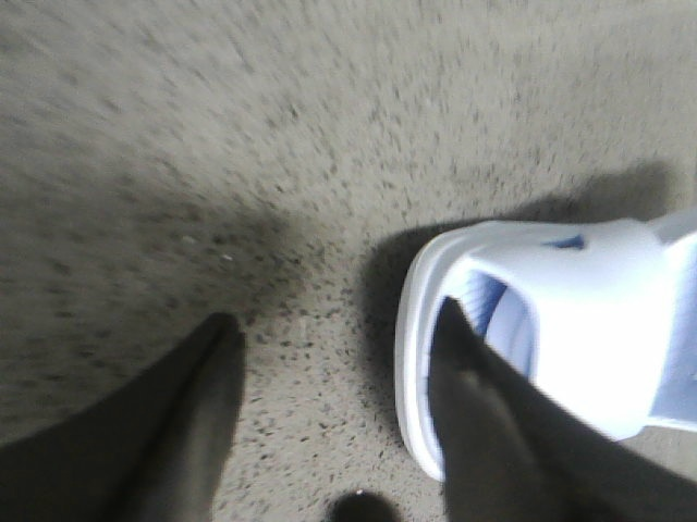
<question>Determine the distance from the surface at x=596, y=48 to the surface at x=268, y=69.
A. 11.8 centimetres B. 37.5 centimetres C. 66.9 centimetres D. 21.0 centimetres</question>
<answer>D. 21.0 centimetres</answer>
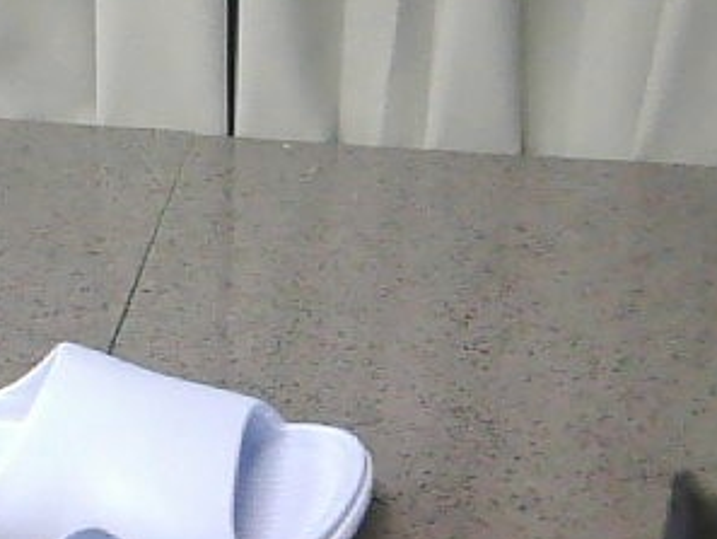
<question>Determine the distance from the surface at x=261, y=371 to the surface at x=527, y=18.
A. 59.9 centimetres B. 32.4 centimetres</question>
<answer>B. 32.4 centimetres</answer>
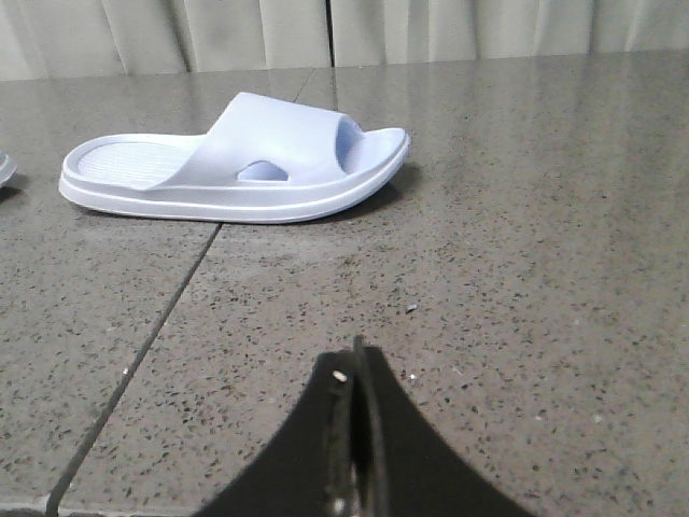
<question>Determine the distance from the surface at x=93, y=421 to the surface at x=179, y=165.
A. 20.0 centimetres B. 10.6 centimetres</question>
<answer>A. 20.0 centimetres</answer>
